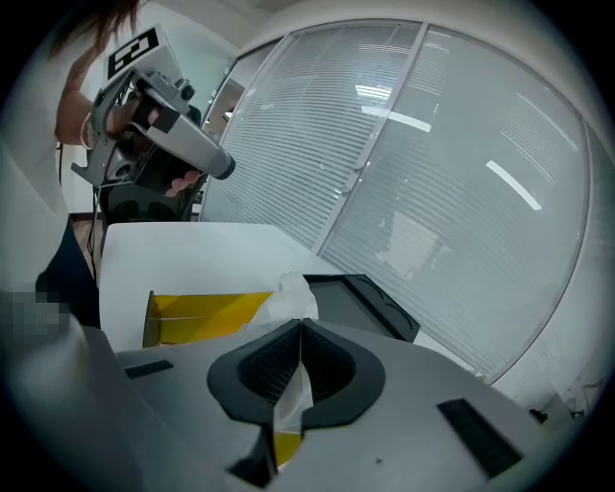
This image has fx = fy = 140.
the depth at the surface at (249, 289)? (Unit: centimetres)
27.4 cm
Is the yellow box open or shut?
Open.
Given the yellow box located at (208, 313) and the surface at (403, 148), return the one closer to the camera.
The yellow box located at (208, 313)
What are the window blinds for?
They are used to block light and give privacy.
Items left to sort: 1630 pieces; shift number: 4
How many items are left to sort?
1630 pieces
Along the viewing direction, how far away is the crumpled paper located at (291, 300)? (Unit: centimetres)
11.6 cm
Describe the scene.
A gripper reaches over a white table holding a yellow box, some crumpled white material and a dark tray. On the left, a person holds a grey handheld device with a black-and-white marker on it. Behind the table are large glass panels with blinds.
